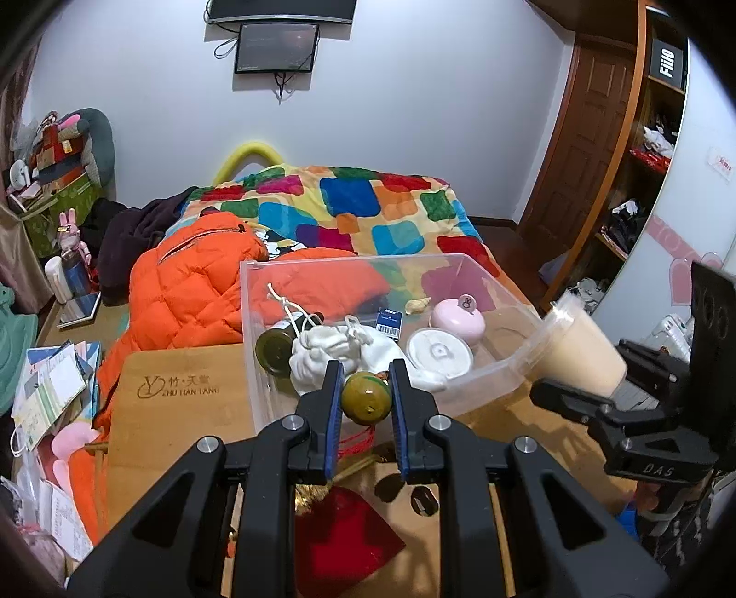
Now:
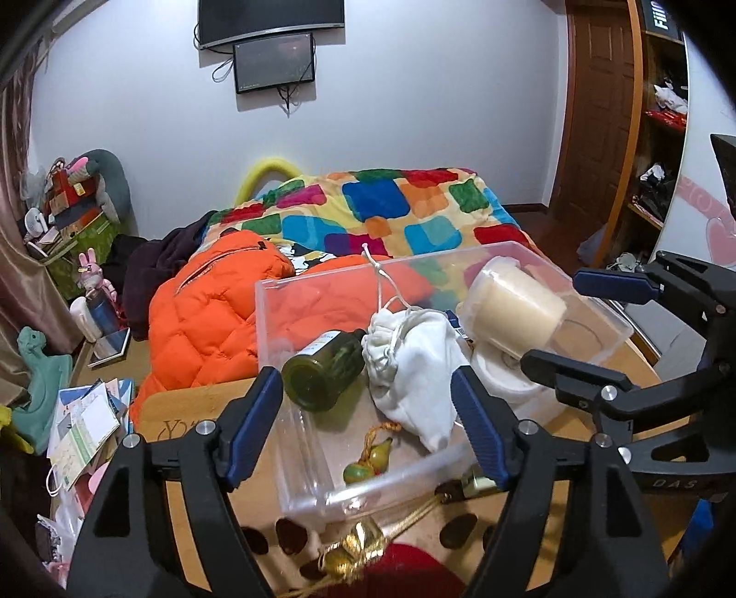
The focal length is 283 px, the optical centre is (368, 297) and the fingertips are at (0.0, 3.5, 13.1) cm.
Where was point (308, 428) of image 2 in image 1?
[273, 390]
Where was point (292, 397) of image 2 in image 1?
[262, 363]
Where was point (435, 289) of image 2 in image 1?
[392, 288]
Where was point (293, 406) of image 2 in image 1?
[262, 370]
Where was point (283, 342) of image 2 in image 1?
[256, 316]
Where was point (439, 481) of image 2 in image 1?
[376, 442]
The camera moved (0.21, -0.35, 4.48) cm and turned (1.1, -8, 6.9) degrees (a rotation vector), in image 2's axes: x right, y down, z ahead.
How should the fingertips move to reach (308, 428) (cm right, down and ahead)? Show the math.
Same point in image 1: (273, 390)
Lens distortion: too large to triangulate
Estimated depth ≈ 17.5 cm
Right of the camera ≈ -4.1 cm
Down from the camera ≈ 8.9 cm
Offset = (right, down, depth) - fingertips = (-4.1, 8.9, 17.5) - (0.0, 3.5, 13.1) = (-4.1, 5.4, 4.4) cm
Is that point where the fingertips would close? no
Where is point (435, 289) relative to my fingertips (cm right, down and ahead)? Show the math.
Same point in image 1: (392, 288)
Lens distortion: small
With the camera's turn undone = (392, 288) rotated by (-1.1, 8, -6.9) degrees = (431, 288)
Shift in x = 431 - 435 = -4 px, too small to triangulate
Estimated depth ≈ 24.7 cm
Right of the camera ≈ 6.0 cm
Down from the camera ≈ -0.7 cm
Offset = (right, down, depth) - fingertips = (6.0, -0.7, 24.7) - (0.0, 3.5, 13.1) = (6.0, -4.2, 11.6) cm
Is that point where the fingertips would close? no
